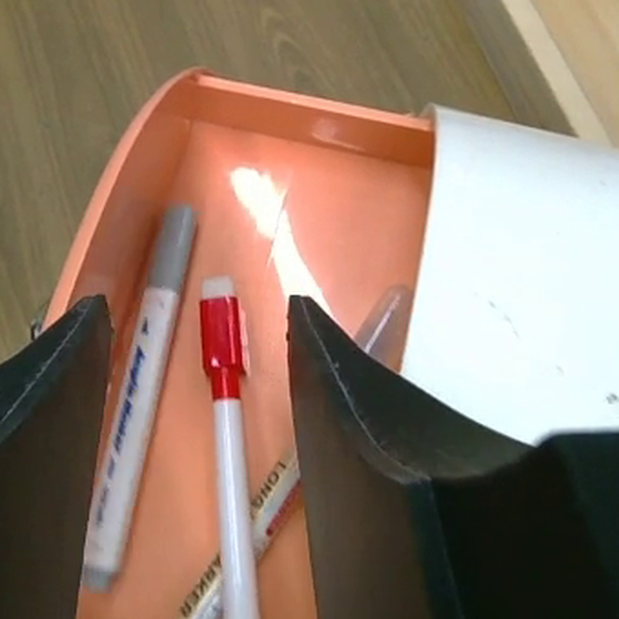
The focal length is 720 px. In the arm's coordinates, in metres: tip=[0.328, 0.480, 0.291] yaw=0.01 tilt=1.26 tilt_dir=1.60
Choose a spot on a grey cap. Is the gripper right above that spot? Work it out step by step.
Grey cap: at (177, 232)
Going straight down, the gripper lands at: (222, 377)
Error right in the picture ≈ -0.015 m
Error up in the picture ≈ 0.048 m
Picture right, in the arm's axes = (cos(yaw), sin(yaw)) = (cos(0.01), sin(0.01)) = (1.000, 0.010)
Picture up, in the arm's axes = (-sin(yaw), cos(yaw)) = (-0.010, 1.000)
Move = error right · picture right + error up · picture up = -0.015 · (1.000, 0.010) + 0.048 · (-0.010, 1.000) = (-0.015, 0.048) m
Target = tip + move = (0.328, 0.480) + (-0.015, 0.048) = (0.313, 0.528) m
Length of the move = √((-0.015)² + 0.048²) = 0.050 m
Lined up (within 0.02 m)? 0.050 ≥ 0.02, so no
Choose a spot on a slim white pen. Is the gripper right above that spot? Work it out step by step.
Slim white pen: at (113, 501)
Going straight down, the gripper lands at: (222, 377)
Error right in the picture ≈ -0.032 m
Error up in the picture ≈ -0.037 m
Picture right, in the arm's axes = (cos(yaw), sin(yaw)) = (cos(0.01), sin(0.01)) = (1.000, 0.010)
Picture up, in the arm's axes = (-sin(yaw), cos(yaw)) = (-0.010, 1.000)
Move = error right · picture right + error up · picture up = -0.032 · (1.000, 0.010) + (-0.037) · (-0.010, 1.000) = (-0.032, -0.037) m
Target = tip + move = (0.328, 0.480) + (-0.032, -0.037) = (0.296, 0.443) m
Length of the move = √((-0.032)² + (-0.037)²) = 0.049 m
Lined up (within 0.02 m)? 0.049 ≥ 0.02, so no
